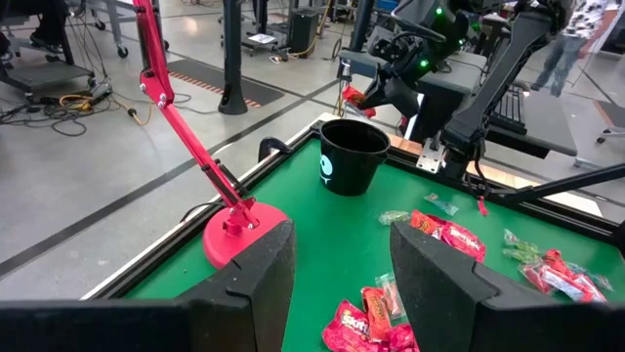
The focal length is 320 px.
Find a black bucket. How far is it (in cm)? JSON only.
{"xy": [342, 174], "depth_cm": 63.2}
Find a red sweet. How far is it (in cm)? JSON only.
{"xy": [374, 303], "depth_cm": 44.1}
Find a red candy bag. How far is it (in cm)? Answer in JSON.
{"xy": [346, 331], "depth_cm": 41.3}
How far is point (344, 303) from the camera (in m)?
0.451
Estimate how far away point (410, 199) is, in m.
0.686
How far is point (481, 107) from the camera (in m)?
0.669
